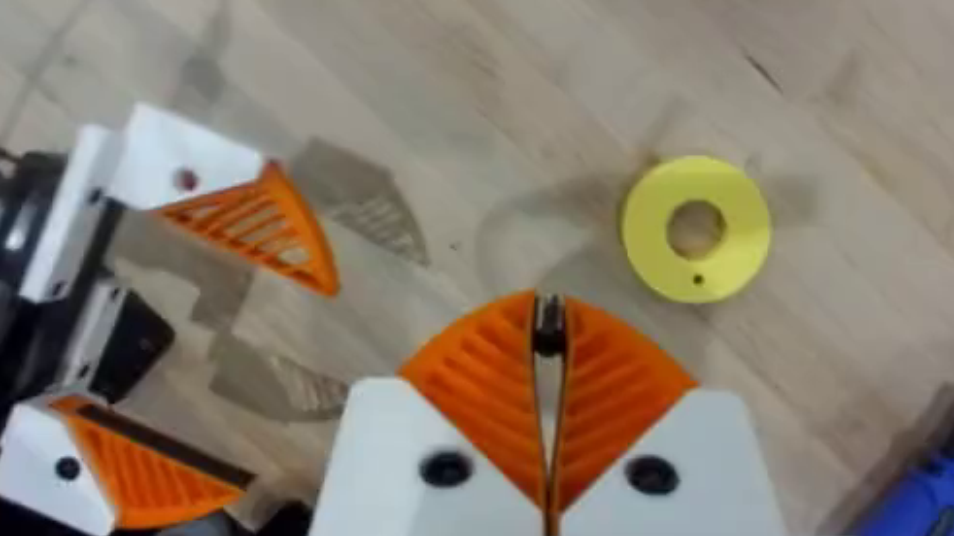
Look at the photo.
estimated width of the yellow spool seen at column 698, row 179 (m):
0.089
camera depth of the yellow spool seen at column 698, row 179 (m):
0.426
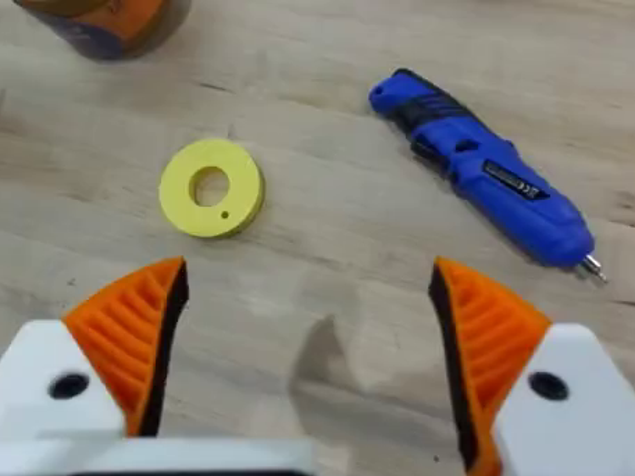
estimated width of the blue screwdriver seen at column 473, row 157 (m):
0.050
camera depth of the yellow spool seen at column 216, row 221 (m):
0.428
